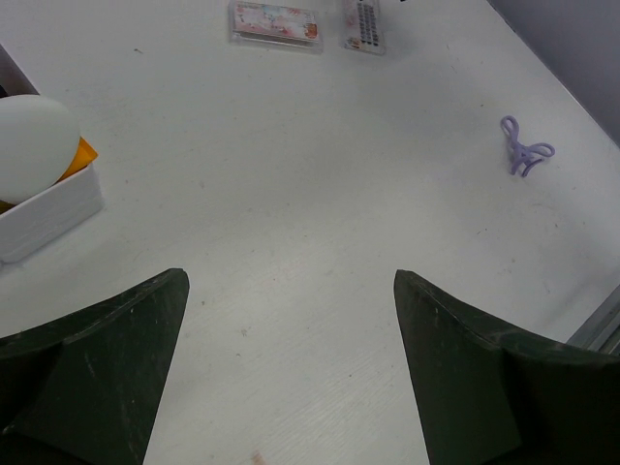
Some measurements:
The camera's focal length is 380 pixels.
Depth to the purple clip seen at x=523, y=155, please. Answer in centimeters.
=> 50.8 centimeters
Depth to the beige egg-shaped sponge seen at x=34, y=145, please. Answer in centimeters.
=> 24.9 centimeters
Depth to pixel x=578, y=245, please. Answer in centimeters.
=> 49.3 centimeters
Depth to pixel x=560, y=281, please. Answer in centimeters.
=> 46.2 centimeters
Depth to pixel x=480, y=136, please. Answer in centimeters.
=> 51.9 centimeters
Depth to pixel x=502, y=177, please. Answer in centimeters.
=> 50.1 centimeters
